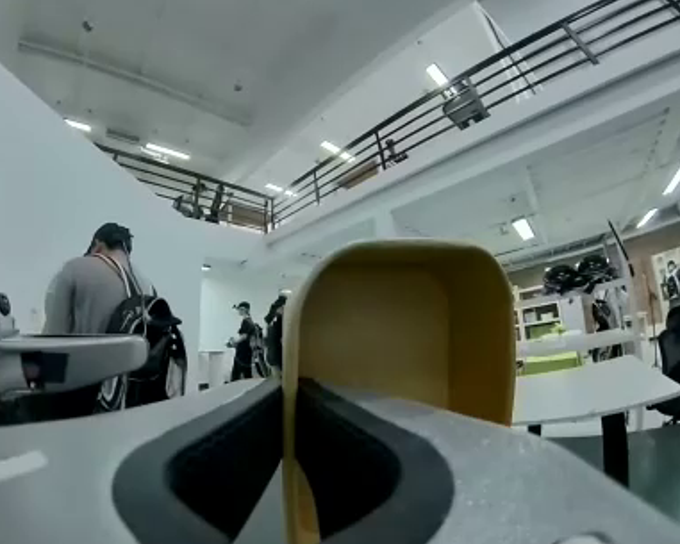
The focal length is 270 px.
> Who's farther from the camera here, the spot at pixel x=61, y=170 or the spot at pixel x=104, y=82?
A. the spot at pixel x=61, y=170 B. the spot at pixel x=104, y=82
B.
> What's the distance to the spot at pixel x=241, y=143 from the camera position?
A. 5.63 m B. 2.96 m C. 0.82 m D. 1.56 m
A.
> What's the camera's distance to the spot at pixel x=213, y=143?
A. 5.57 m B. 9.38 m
A.
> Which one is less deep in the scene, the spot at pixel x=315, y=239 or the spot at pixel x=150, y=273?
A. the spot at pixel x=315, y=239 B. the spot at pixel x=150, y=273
B.
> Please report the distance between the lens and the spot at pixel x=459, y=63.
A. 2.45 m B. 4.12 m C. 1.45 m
B.
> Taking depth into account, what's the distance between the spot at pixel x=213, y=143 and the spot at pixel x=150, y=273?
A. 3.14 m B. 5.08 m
B.
